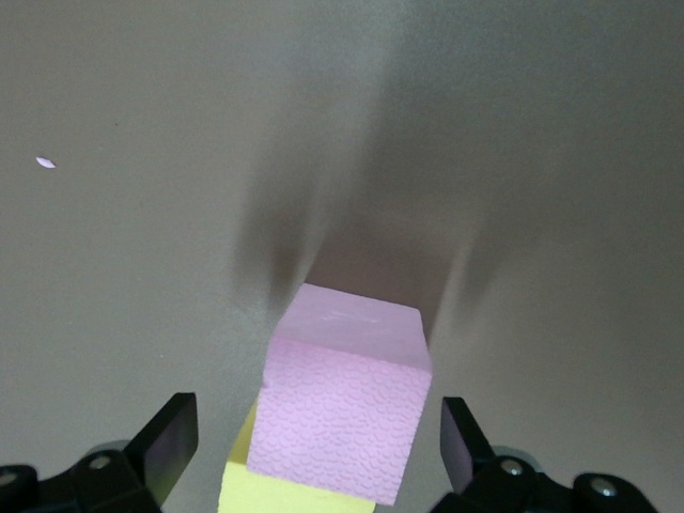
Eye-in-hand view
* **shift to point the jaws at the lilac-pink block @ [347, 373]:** Right by 11 millimetres, up by 23 millimetres
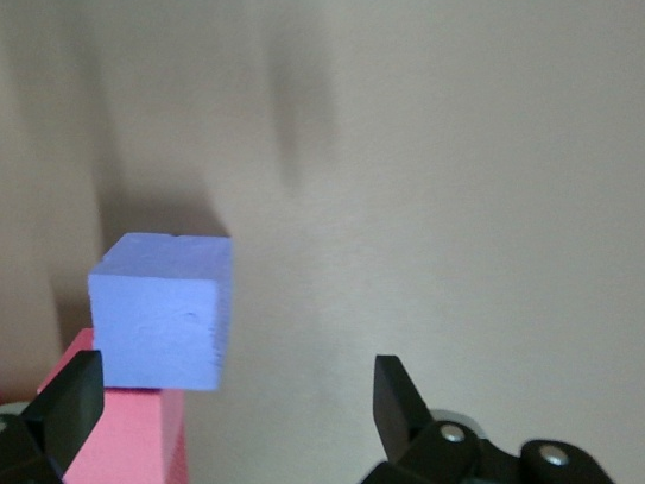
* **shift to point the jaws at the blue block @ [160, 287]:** Left by 34 millimetres, up by 26 millimetres
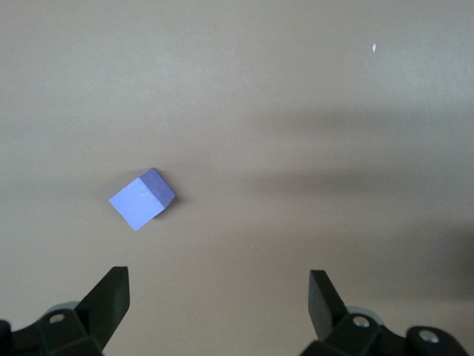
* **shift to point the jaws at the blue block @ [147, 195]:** Left by 119 millimetres, up by 2 millimetres
